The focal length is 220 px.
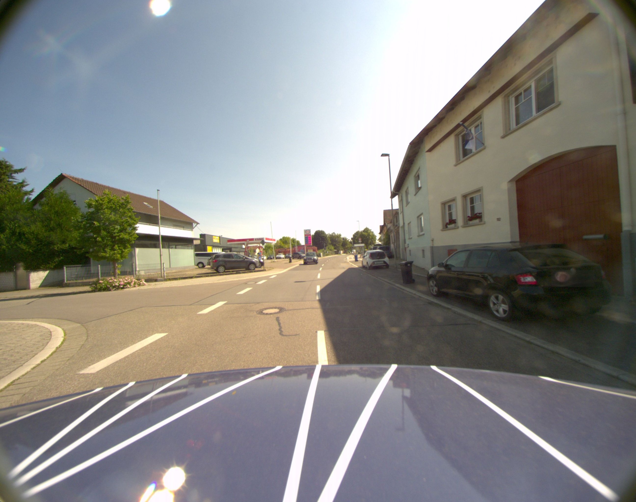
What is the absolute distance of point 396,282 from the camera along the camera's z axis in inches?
419

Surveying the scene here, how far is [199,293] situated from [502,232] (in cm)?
1250

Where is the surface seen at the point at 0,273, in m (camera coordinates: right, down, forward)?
(-23.21, 1.45, 16.28)

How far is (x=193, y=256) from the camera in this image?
26.7 metres

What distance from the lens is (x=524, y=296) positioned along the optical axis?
150 inches

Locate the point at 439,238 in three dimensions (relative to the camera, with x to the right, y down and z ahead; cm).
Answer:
(615, -79, 1146)

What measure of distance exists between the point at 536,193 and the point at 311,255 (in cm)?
2648

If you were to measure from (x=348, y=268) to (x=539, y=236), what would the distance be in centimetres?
1557

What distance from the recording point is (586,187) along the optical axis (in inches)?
221

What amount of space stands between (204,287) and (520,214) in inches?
569

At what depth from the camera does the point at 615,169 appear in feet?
16.7

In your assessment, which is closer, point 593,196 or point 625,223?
point 625,223

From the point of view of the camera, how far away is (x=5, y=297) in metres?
13.2

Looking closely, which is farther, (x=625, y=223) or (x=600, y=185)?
(x=600, y=185)

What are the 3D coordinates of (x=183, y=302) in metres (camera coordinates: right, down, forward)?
(-5.16, 1.85, 8.47)

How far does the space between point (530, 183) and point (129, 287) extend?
1943cm

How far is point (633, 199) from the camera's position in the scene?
4.65m

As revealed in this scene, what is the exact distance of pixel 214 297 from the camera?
30.0 feet

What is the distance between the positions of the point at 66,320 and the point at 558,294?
38.8 feet

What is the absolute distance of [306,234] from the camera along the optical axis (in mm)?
56090

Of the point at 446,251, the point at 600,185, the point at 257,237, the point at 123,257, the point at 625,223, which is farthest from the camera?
the point at 257,237

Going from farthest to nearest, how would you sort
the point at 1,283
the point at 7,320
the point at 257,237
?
the point at 257,237, the point at 1,283, the point at 7,320

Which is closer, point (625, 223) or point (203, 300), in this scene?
point (625, 223)
